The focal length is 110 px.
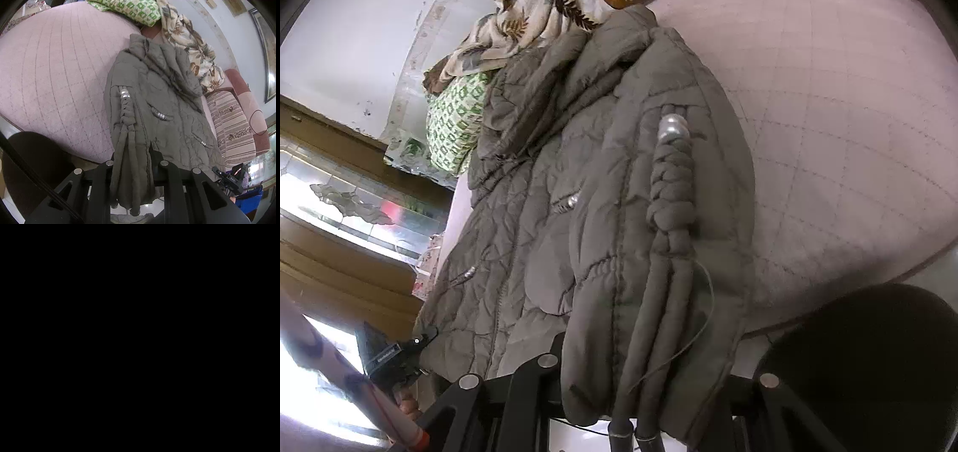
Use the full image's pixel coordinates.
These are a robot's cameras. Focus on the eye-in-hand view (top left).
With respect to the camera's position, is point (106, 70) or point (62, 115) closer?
point (62, 115)

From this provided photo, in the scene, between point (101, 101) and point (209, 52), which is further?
point (209, 52)

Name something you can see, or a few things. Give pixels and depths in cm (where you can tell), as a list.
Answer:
- pink bed [52, 69]: 14.6 cm
- jacket [155, 107]

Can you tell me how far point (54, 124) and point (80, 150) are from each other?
0.202ft

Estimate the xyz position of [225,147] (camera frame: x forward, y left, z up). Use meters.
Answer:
(0.601, -0.700, -0.253)

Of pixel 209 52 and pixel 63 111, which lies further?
pixel 209 52

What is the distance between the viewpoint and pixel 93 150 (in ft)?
0.533

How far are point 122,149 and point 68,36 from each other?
1.077 ft

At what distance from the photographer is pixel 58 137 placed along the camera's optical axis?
0.427 ft

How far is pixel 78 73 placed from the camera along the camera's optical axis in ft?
0.601

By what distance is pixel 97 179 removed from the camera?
0.203 ft

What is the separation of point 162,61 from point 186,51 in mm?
510

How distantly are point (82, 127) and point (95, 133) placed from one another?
1.01 inches

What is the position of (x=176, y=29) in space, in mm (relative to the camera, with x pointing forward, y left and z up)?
(512, -270, 586)

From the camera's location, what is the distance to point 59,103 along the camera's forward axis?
0.472 ft

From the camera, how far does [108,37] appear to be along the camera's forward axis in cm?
30.3

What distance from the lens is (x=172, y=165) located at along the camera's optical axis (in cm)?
7.9

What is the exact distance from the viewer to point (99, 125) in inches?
7.17
